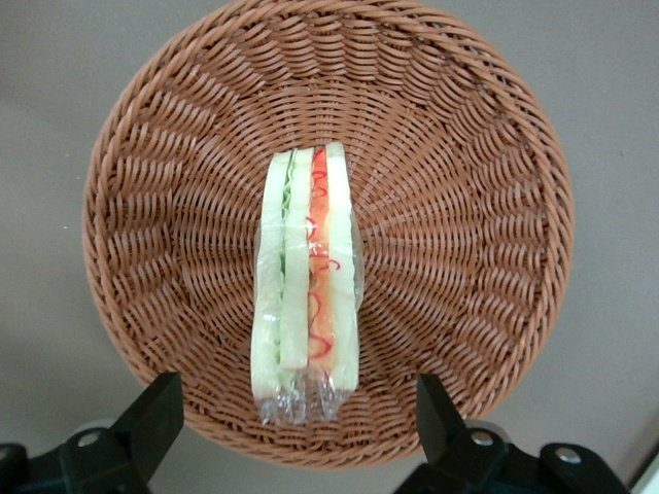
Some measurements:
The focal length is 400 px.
pixel column 571, row 72 camera distance = 0.268 m.
pixel of the reddish-brown wicker basket = column 464, row 175
